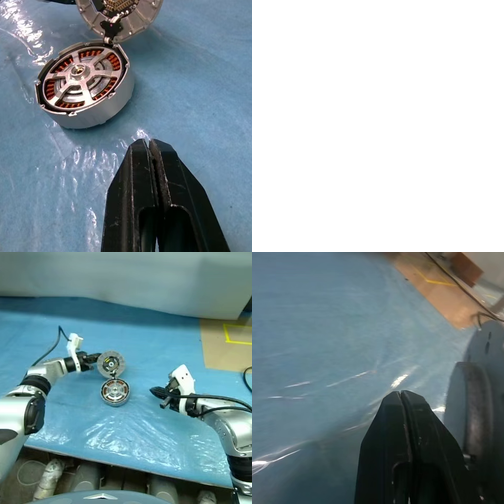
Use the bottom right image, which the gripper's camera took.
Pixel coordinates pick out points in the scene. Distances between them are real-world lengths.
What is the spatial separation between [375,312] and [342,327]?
0.237 feet

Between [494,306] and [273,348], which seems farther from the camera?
[494,306]

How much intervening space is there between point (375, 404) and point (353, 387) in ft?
0.072

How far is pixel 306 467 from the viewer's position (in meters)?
0.114

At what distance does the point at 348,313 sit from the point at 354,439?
0.492 ft

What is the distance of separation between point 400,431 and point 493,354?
0.060m

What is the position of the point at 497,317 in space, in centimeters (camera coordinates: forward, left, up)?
(66.6, -38.9, 19.9)

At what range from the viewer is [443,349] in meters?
0.305

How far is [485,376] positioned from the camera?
91mm

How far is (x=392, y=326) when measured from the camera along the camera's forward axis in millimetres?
267

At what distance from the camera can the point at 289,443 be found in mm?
117

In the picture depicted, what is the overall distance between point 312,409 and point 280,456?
3.6 centimetres

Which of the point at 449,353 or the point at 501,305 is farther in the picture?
the point at 501,305

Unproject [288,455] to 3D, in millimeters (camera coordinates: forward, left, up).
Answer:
(113, 50, -43)

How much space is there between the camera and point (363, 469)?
2.34 inches

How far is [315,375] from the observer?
0.157 metres

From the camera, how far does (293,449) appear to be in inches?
4.57

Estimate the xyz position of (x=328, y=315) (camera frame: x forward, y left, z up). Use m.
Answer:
(0.212, 0.051, 0.064)

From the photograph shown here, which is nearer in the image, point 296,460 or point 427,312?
point 296,460

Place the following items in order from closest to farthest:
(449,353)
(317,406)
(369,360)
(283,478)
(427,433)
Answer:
(427,433)
(283,478)
(317,406)
(369,360)
(449,353)

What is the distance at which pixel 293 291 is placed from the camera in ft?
0.681

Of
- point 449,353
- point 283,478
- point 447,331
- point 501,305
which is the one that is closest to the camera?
point 283,478

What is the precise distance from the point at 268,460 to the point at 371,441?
0.071 m
